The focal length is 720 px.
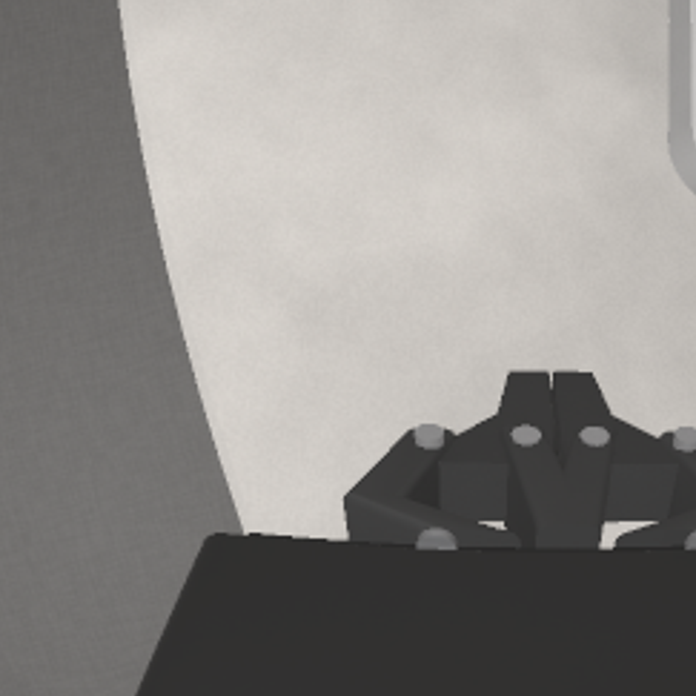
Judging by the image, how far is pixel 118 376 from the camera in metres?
0.961

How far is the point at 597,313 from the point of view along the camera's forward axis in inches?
5.67

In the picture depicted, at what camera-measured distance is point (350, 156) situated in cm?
14.1

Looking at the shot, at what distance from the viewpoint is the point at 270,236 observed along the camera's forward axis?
0.446 feet

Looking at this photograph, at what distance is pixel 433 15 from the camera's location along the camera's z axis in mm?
150

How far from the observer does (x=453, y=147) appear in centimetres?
14.5

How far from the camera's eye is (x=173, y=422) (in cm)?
96.3
